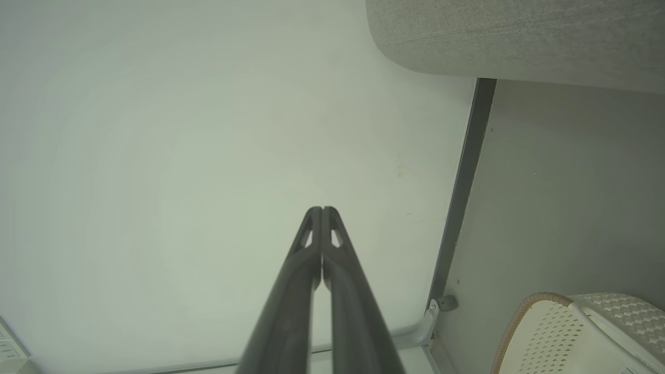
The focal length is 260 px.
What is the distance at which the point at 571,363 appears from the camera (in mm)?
425

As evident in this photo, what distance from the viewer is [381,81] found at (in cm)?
54.1

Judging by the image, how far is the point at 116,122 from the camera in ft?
1.585

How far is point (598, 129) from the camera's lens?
0.391m

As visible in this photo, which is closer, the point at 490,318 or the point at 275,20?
the point at 275,20

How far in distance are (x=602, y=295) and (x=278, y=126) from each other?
62.5 centimetres

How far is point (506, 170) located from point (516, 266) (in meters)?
0.223

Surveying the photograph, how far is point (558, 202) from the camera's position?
0.461 meters

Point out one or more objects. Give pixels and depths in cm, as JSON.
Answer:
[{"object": "basket", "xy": [578, 334], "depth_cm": 39.8}]

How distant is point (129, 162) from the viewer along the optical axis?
0.516m

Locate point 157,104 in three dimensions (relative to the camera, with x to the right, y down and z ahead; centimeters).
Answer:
(-33.2, -15.6, 48.8)

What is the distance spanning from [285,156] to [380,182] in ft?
0.791

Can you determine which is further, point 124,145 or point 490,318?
point 490,318

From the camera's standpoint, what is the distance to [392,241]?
734 mm

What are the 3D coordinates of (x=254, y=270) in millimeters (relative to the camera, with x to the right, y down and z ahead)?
(-219, 235, 701)

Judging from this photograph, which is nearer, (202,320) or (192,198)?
(192,198)

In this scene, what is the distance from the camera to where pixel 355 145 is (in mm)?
592

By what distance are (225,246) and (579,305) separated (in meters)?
0.689
